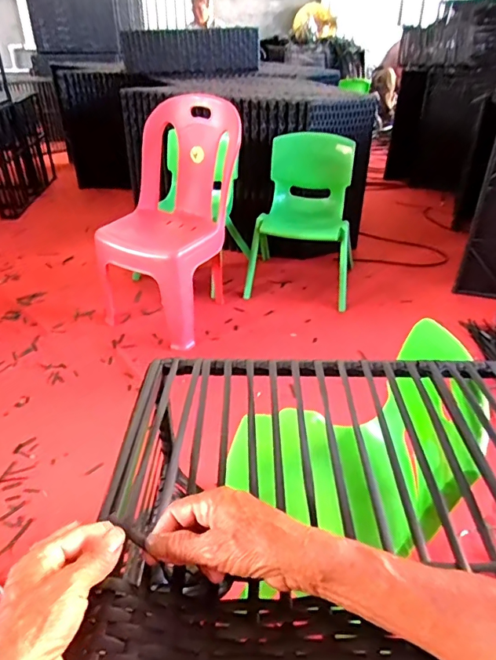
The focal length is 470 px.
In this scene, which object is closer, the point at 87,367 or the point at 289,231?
the point at 87,367

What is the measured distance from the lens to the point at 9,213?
252.8cm

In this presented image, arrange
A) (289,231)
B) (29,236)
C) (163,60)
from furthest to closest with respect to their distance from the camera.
(163,60) → (29,236) → (289,231)

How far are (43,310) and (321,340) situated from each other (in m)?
0.96

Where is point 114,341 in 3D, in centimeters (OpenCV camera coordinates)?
(-41.9, 3.6, 148.1)

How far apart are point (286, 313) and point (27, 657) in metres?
1.41

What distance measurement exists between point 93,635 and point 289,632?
0.415ft

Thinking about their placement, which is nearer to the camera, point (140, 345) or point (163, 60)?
point (140, 345)

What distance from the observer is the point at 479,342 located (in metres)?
1.52

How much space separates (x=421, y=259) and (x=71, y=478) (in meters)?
1.62

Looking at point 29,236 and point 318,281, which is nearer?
point 318,281

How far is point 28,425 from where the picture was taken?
118.7 cm

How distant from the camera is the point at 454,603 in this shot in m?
0.27

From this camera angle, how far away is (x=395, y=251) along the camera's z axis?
2056 mm

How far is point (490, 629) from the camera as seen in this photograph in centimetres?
26.3

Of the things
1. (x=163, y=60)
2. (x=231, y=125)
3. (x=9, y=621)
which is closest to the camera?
(x=9, y=621)

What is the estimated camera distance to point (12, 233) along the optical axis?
7.220 feet

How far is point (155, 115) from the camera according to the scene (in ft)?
4.83

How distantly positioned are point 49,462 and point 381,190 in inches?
83.83

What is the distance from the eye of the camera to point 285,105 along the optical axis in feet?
5.40

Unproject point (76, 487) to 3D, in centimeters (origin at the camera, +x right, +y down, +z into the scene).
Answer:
(-37.6, 34.6, 103.0)

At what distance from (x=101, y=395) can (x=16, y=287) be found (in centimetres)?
76.0

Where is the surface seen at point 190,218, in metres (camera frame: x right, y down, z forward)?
(-0.194, -0.376, 1.579)
